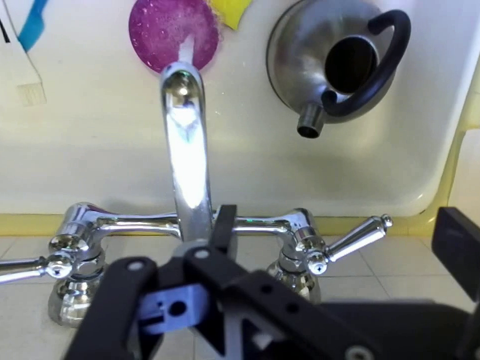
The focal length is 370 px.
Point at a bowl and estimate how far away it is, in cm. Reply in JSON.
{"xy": [163, 37], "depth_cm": 53.3}
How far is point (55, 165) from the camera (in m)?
0.541
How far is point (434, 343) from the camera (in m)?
0.082
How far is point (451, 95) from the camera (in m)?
0.510
